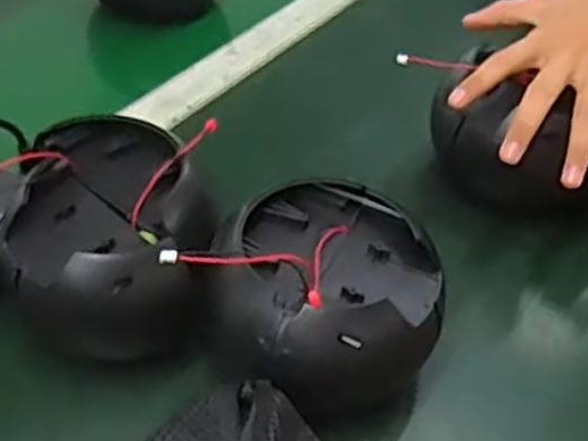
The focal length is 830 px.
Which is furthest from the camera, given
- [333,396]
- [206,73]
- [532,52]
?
[206,73]

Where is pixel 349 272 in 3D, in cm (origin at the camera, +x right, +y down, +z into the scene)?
(3.0, 2.8, 44.3)

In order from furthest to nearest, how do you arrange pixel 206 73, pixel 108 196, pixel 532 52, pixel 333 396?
pixel 206 73 > pixel 532 52 > pixel 108 196 > pixel 333 396

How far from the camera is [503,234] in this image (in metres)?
0.565

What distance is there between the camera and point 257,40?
28.65 inches

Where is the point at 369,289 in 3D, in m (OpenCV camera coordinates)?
(0.040, 0.036, 0.436)

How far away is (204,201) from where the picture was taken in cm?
47.8

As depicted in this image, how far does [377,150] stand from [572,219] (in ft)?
0.537

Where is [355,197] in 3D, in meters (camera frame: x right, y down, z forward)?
(0.035, -0.013, 0.473)

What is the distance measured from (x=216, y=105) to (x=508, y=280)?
0.270 m

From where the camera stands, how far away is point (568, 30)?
54.2 centimetres

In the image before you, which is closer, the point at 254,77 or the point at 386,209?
the point at 386,209

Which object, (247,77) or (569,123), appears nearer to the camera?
(569,123)

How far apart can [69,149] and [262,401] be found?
205mm

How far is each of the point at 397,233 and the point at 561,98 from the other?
15.9 cm

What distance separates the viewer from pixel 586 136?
0.520 meters

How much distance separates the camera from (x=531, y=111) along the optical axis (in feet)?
1.703

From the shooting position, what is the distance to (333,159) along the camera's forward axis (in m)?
0.637

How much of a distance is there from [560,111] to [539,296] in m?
0.121

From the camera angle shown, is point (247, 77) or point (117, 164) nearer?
point (117, 164)

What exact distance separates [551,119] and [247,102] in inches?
9.79

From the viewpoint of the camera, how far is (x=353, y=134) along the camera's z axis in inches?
26.02

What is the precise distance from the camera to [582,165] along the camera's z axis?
515mm
